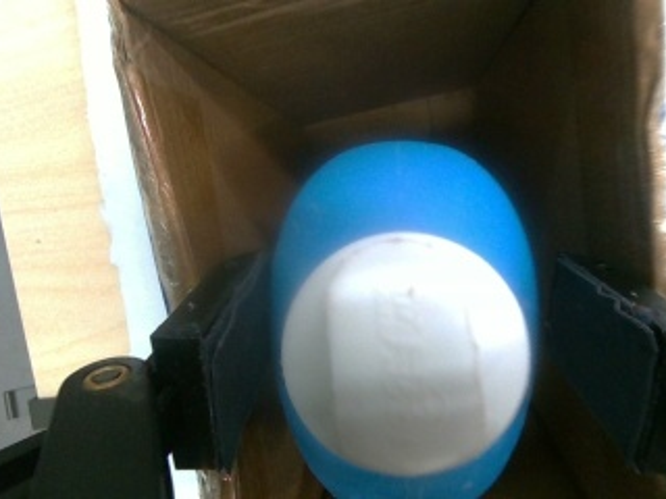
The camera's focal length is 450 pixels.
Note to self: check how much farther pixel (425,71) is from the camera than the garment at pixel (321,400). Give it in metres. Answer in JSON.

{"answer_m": null}

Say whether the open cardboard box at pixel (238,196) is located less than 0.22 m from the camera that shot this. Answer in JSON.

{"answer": true}

